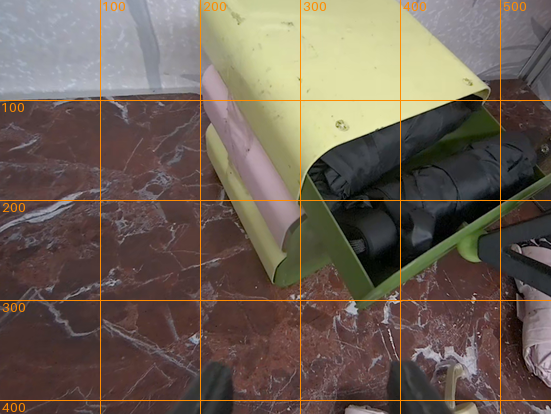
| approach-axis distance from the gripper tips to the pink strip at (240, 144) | 242 mm |
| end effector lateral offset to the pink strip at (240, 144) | left 65 mm |
